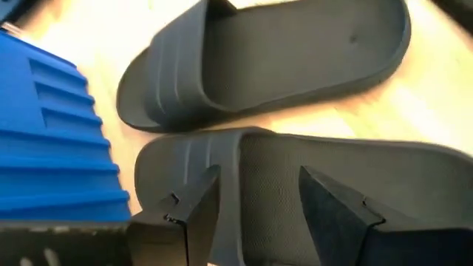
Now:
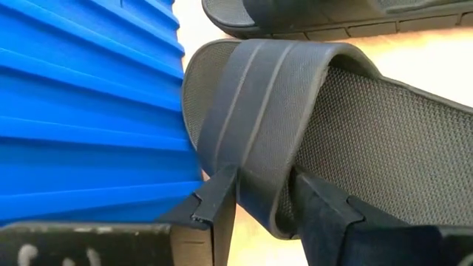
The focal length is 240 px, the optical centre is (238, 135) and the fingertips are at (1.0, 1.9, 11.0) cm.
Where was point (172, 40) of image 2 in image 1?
[97, 138]
